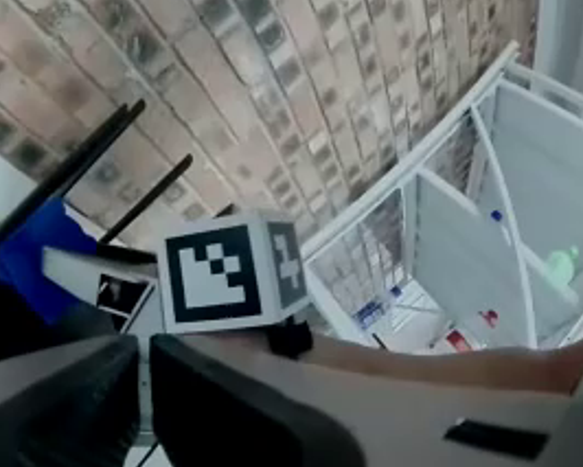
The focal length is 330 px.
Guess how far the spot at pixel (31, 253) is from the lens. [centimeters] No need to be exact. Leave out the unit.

22

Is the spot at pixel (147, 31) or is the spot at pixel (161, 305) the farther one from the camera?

spot at pixel (147, 31)

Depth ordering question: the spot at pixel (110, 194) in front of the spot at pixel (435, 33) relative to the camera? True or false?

true

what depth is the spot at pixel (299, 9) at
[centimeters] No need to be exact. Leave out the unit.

50

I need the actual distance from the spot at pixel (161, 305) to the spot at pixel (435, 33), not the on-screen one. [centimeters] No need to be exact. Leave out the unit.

91

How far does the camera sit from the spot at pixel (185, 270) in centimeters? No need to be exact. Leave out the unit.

19

